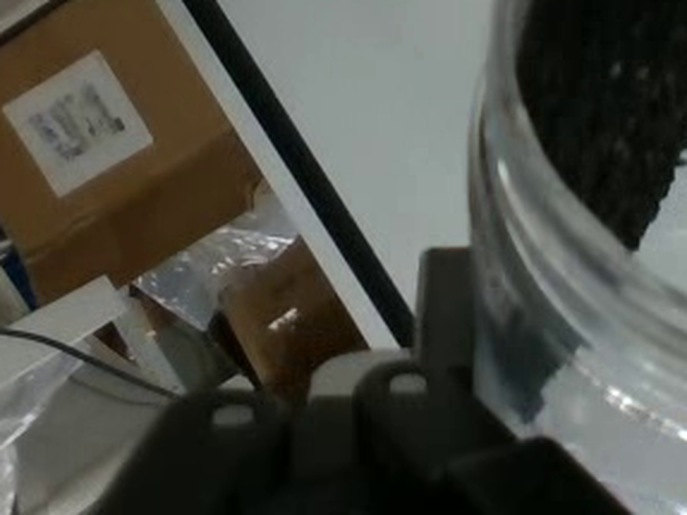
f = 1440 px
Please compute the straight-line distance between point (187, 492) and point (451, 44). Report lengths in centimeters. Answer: 96.6 centimeters.
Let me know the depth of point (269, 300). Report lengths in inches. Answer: 71.8 inches.
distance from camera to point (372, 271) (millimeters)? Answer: 878 millimeters.
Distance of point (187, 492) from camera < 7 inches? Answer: Yes.
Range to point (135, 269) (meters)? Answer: 1.312 meters.
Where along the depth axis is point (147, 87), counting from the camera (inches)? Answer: 50.3 inches.
